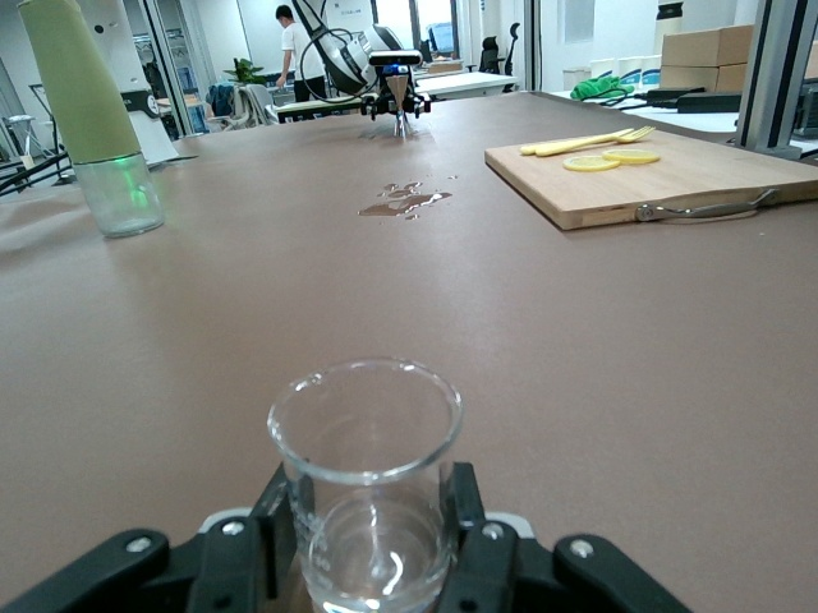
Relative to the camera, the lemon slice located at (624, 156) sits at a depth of 20.2 inches.
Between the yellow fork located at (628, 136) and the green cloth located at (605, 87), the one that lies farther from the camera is the green cloth.
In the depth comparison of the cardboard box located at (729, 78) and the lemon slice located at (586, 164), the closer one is the lemon slice.
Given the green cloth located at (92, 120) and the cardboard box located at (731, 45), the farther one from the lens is the cardboard box.
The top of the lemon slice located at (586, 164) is 0.8 inches above the table.
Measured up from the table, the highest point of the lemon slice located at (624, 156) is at 1.0 inches.
